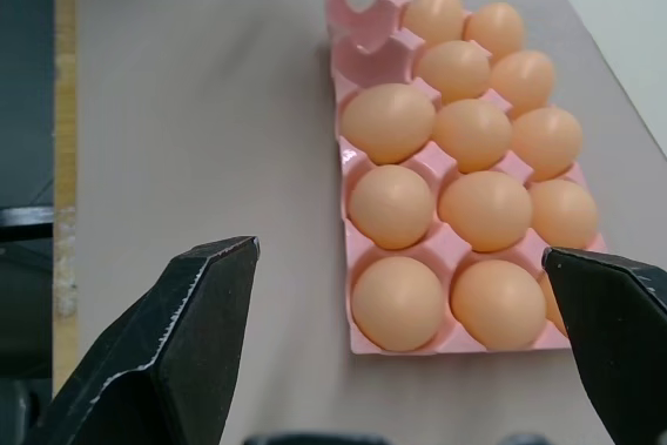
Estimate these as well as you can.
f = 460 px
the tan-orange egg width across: 4.0 cm
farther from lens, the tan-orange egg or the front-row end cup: the front-row end cup
